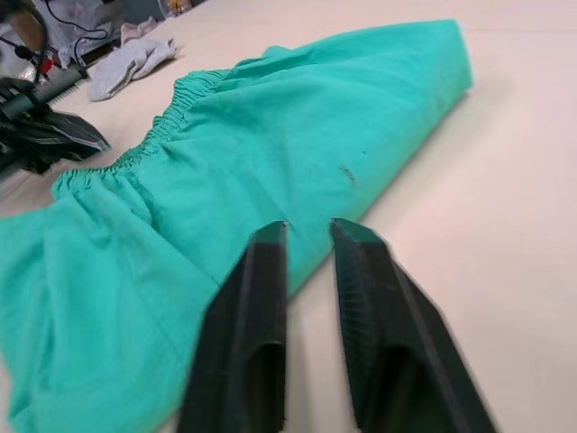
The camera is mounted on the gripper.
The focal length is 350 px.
The camera is separated from the point at x=96, y=101 by 0.519m.
The camera is separated from the point at x=13, y=268 by 0.167m.
The camera is separated from the point at x=416, y=174 by 0.167m.
The camera is separated from the point at x=386, y=127 by 0.146m.
The camera is separated from the point at x=73, y=267 by 0.150m.
The camera is separated from the point at x=79, y=132 by 0.247m.
